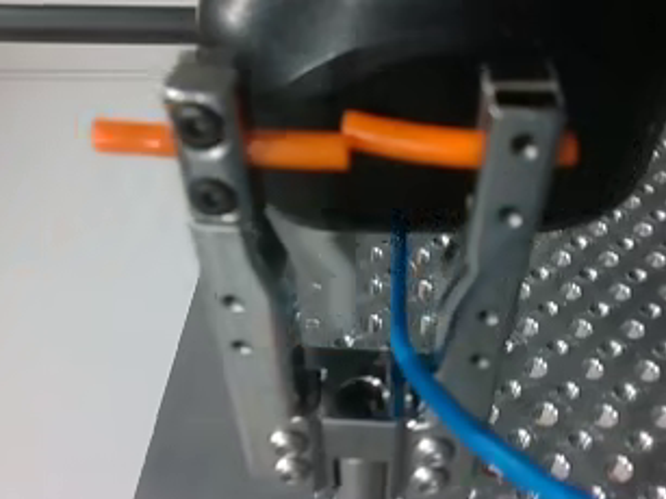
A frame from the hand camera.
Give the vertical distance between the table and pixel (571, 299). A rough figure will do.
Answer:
~0 mm
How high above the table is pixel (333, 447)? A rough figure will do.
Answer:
~114 mm
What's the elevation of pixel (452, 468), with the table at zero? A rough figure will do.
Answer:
~110 mm
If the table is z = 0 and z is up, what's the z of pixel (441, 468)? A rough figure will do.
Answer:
~111 mm
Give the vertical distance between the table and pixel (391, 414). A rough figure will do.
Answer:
~120 mm
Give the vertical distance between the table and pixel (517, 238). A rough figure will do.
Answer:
~152 mm
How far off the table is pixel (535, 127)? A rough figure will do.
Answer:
~164 mm
